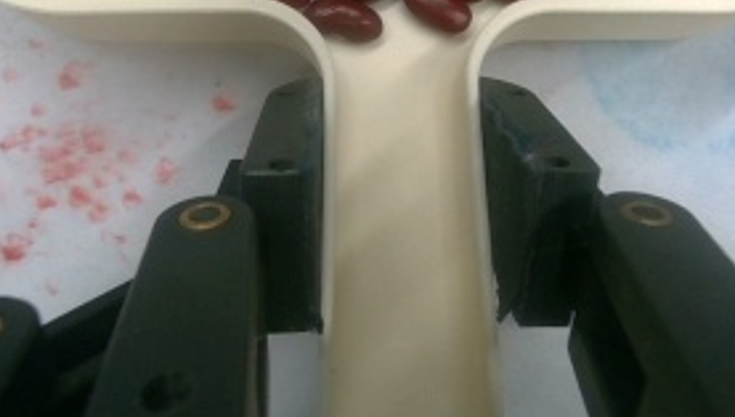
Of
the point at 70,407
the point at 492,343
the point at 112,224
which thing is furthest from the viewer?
the point at 112,224

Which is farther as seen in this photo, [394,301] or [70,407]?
[394,301]

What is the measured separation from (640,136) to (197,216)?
0.302ft

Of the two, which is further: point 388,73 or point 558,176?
point 388,73

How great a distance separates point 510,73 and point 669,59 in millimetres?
36

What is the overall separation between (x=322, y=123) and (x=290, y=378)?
0.166 ft

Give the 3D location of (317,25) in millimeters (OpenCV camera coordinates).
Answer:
(-9, -33, 103)

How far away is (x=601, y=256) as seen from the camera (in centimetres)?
6.9

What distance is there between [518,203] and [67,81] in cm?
9.5

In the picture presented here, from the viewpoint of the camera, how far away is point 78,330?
6.4 centimetres

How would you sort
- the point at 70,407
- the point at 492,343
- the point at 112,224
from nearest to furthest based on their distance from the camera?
1. the point at 70,407
2. the point at 492,343
3. the point at 112,224

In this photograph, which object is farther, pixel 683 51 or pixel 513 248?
pixel 683 51

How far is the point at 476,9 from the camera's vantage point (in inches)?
4.14

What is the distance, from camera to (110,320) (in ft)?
0.220

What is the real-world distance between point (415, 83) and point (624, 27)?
37mm

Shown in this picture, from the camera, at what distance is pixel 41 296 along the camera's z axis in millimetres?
114

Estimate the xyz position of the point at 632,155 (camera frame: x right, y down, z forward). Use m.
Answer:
(0.055, -0.011, 0.118)

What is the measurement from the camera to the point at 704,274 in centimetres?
6.1

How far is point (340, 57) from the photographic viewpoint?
10.4 cm

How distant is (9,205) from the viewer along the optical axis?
0.115 m

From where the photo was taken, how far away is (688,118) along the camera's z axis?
0.388ft

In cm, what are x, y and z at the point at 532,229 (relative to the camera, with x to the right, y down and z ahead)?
(2.1, 0.3, 7.5)

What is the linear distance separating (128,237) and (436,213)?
0.062m
